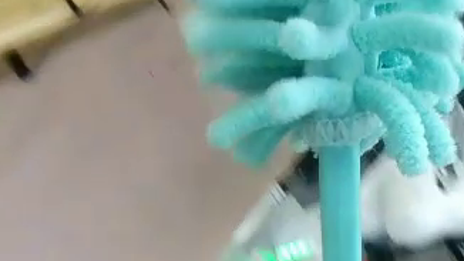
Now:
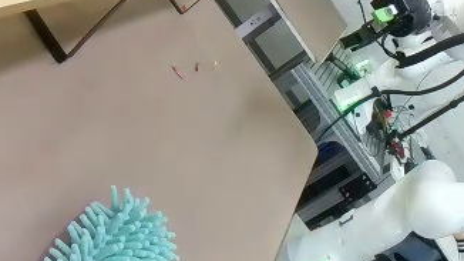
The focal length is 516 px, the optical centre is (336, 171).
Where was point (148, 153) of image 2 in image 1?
[105, 155]
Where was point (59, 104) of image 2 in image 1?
[20, 119]
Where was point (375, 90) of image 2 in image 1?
hidden
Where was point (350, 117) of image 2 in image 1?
hidden
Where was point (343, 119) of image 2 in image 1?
hidden
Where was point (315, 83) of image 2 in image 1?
hidden
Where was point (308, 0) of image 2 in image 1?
out of view
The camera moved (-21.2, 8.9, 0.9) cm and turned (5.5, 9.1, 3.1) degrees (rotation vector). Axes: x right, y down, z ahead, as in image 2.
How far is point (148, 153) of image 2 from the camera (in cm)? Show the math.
In image 1: (105, 155)
Lens distortion: too large to triangulate
Estimated depth ≈ 65.6 cm
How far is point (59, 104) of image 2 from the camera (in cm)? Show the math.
In image 1: (20, 119)
Lens distortion: too large to triangulate
Estimated depth ≈ 54.2 cm
